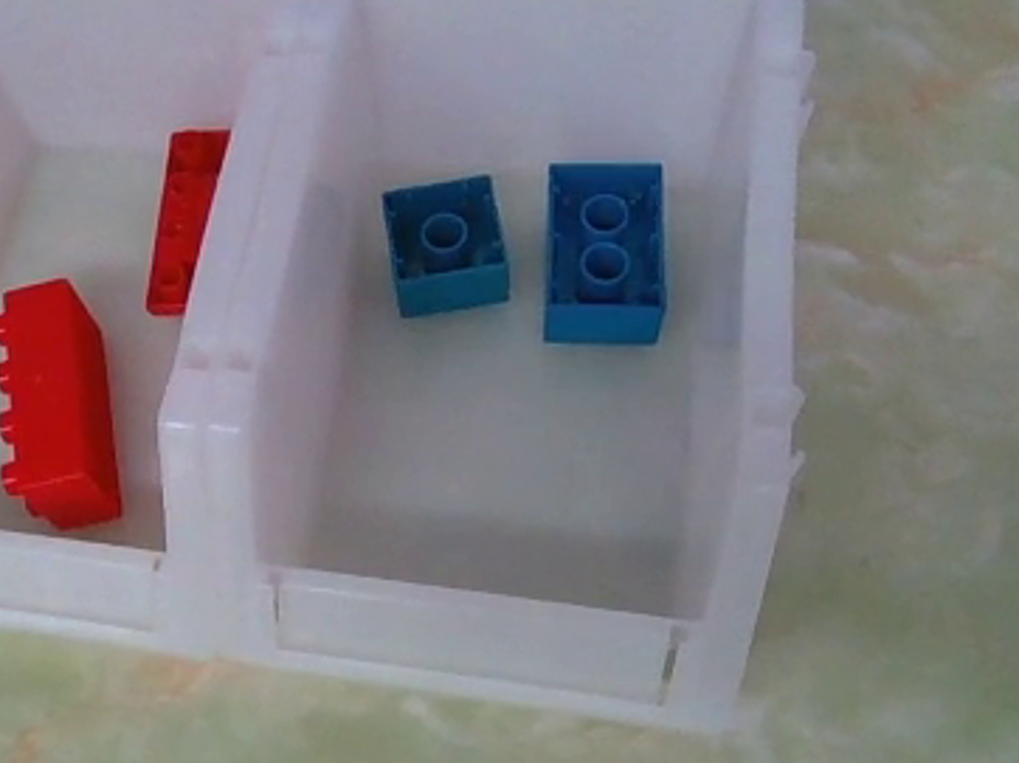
From the camera's view, to catch the blue brick @ [606, 209] before it topples sideways into the red lego @ [192, 161], put the support on its left or right side?

left

From the viewpoint of someone looking back toward the camera, is the red lego @ [192, 161] right of the blue brick @ [606, 209]?

yes

